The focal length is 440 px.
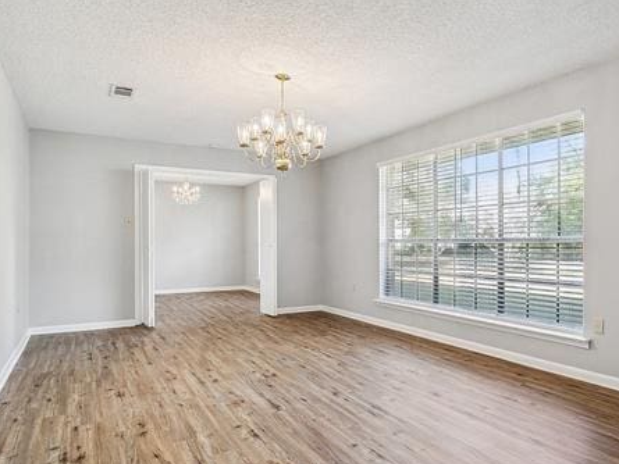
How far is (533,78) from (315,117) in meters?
2.34

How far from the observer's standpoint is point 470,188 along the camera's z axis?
471 centimetres

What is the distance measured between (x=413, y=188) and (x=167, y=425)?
394cm

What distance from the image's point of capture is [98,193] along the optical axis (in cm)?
629

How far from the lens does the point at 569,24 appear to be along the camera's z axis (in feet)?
9.20

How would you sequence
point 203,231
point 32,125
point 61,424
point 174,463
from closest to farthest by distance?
point 174,463 → point 61,424 → point 32,125 → point 203,231

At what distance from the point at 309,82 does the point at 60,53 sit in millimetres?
1963

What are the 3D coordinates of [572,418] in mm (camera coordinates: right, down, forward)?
(1720, 1221, 2784)

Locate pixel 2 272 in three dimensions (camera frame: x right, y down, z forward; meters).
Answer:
(-2.58, 0.34, 3.94)

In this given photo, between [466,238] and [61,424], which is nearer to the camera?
[61,424]

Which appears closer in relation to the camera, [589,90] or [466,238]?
[589,90]

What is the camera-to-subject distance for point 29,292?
232 inches

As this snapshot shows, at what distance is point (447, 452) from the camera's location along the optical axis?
2.42 m

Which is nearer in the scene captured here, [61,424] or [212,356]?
[61,424]

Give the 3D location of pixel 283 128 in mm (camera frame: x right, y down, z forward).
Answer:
(-208, -852, 3623)

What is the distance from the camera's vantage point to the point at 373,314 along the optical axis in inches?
245

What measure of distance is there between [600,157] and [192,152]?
17.7 feet

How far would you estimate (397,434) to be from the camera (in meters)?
2.68

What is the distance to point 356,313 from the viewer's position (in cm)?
663

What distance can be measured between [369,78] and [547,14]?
5.00 ft

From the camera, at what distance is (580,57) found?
3.31 m

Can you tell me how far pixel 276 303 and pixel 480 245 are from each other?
144 inches

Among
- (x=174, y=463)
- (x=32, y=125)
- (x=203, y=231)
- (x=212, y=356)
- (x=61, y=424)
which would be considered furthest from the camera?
(x=203, y=231)
